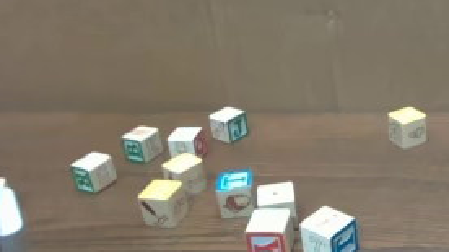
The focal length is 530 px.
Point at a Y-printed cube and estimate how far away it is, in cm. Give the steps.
Position in the image: (329, 225)
Edge pixels: (301, 237), (357, 237)
Apparent span = 357 - 301 = 56 px
Actual span ~ 4.1 cm
Depth = focal length * actual span / apparent span = 530 * 4.1 / 56 = 38.8 cm
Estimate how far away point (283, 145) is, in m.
0.586
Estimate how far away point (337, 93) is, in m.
0.648
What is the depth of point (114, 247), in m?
0.447
